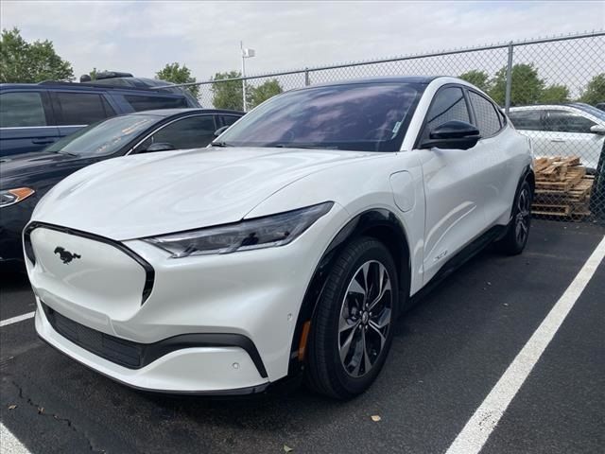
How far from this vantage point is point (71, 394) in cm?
244

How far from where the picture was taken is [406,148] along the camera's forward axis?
267cm

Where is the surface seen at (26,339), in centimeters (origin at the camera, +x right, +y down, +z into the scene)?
(-182, 74, 315)

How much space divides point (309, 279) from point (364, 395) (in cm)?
84

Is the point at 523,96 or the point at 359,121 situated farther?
the point at 523,96

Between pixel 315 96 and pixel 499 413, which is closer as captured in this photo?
pixel 499 413

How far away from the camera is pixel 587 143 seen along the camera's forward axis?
7820mm

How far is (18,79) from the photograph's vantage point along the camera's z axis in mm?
39594

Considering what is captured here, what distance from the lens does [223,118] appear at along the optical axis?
563 centimetres

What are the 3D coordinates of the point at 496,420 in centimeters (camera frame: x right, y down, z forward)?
(88, 88, 217)

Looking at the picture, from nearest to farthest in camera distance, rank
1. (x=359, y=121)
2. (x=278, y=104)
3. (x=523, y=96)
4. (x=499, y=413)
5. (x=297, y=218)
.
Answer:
1. (x=297, y=218)
2. (x=499, y=413)
3. (x=359, y=121)
4. (x=278, y=104)
5. (x=523, y=96)

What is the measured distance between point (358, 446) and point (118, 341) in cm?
109

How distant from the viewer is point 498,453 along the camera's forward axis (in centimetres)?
196

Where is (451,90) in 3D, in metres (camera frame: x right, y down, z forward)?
(1.06, -0.97, 3.40)

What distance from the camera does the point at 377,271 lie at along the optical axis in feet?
7.62

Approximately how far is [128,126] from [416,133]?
10.8 feet

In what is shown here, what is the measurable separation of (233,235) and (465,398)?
1.45m

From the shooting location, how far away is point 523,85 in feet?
24.7

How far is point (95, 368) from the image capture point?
78.8 inches

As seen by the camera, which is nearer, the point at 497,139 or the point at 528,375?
the point at 528,375

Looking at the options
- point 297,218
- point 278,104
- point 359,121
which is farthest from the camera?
point 278,104

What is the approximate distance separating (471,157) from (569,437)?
6.18 feet

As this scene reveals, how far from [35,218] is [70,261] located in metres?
0.45
